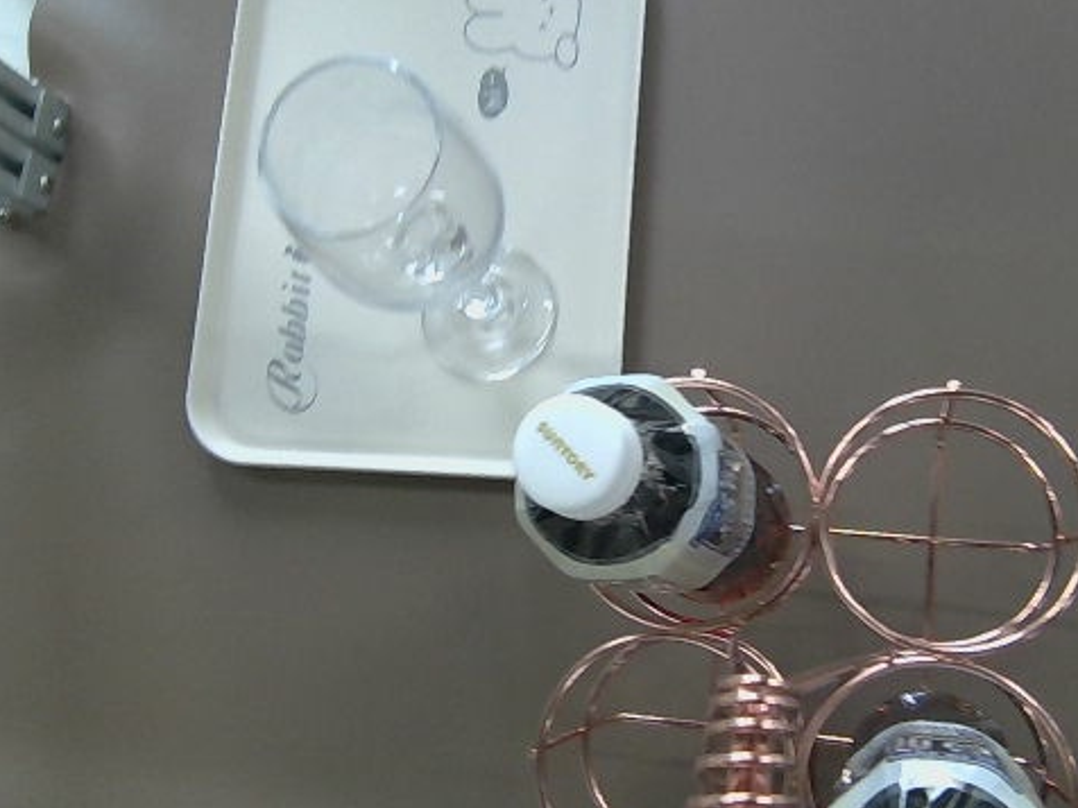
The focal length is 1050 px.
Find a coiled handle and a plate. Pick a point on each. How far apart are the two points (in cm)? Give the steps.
Coiled handle: at (743, 791), depth: about 33.7 cm
Plate: at (580, 161), depth: about 51.4 cm
Gap in the image plane: about 25.6 cm
Depth gap = 51.4 - 33.7 = 17.7 cm
Straight-line distance = sqrt(gap in the image plane^2 + depth gap^2) = sqrt(25.6^2 + 17.7^2) = 31.1 cm
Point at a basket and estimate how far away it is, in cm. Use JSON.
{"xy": [959, 544], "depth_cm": 47.7}
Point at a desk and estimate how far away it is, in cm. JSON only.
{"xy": [1054, 161], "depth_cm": 49.3}
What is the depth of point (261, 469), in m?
0.515
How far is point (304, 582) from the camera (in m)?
0.507
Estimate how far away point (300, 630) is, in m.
0.505
